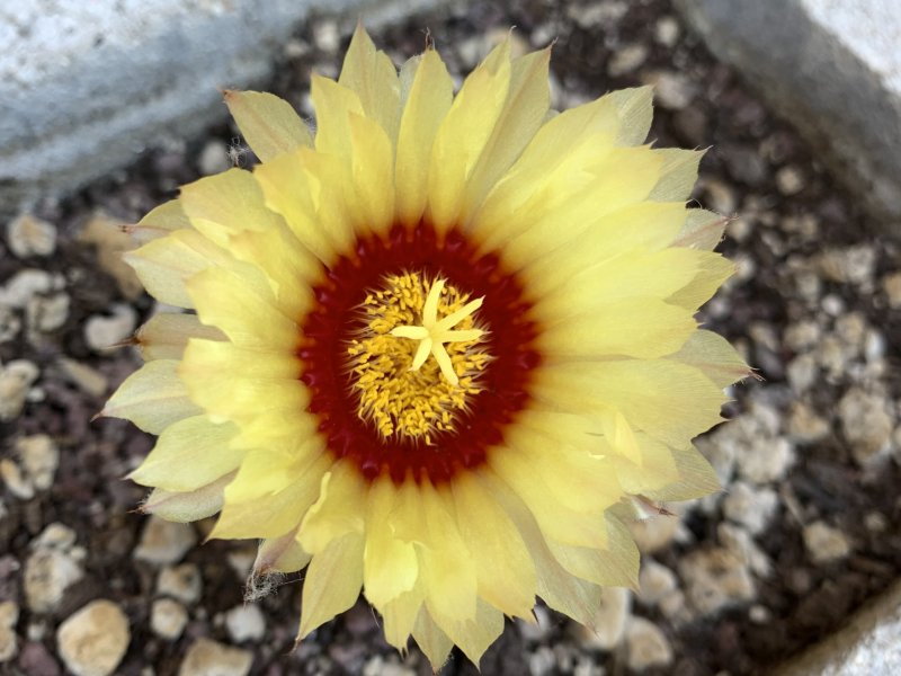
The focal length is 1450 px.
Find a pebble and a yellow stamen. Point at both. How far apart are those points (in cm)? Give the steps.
Pebble: pixel (51, 568), depth ≈ 15.7 cm
Yellow stamen: pixel (409, 352), depth ≈ 15.1 cm
Difference across the image ≈ 4.6 cm
Depth difference = 15.7 − 15.1 = 0.6 cm
Distance = √(difference across the image² + depth difference²) = √(4.6² + 0.6²) = 4.6 cm
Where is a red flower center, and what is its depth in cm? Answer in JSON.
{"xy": [346, 327], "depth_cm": 15.0}
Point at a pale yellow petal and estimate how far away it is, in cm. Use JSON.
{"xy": [466, 135], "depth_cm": 13.5}
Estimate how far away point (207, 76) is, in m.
0.174
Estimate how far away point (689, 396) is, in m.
0.137
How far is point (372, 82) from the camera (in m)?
0.134
